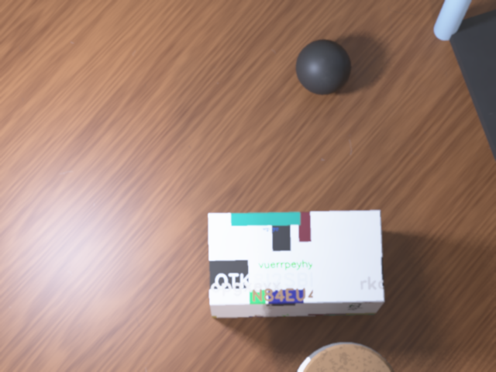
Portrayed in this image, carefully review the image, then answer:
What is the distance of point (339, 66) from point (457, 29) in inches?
4.18

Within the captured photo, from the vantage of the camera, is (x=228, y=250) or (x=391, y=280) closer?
(x=228, y=250)

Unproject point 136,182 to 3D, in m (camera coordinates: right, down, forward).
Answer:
(-0.086, -0.003, 1.034)

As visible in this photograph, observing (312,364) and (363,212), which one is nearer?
(312,364)

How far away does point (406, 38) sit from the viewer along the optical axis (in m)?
1.06

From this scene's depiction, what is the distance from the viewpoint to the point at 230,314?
99.4 centimetres

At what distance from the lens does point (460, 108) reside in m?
1.05

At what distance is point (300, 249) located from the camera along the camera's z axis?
0.95 meters

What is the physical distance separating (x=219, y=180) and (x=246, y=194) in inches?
0.91

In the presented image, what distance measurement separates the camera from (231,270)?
946 mm

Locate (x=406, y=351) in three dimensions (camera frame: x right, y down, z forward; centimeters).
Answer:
(11.9, 12.4, 100.7)

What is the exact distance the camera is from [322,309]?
0.98m

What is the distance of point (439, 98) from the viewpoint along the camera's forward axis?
105.1cm

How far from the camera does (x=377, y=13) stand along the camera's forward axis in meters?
1.07

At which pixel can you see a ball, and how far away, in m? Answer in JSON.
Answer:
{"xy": [323, 67], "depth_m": 1.012}

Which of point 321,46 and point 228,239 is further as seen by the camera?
point 321,46

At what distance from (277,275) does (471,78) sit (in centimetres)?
23.2

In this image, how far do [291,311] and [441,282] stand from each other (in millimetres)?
121
